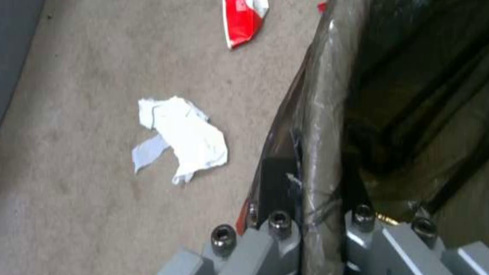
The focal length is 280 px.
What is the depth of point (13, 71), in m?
0.665
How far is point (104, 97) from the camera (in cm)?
62.4
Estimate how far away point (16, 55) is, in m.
0.673
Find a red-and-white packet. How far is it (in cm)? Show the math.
Pixel: (244, 1)
Endpoints: (222, 7), (268, 6)
Apparent size = √((268 − 222)² + (7 − 6)²) = 46 px
Physical size ≈ 10.4 cm
Distance from the camera = focal length × physical size ÷ apparent size = 280 × 10.4 ÷ 46 = 63.3 cm
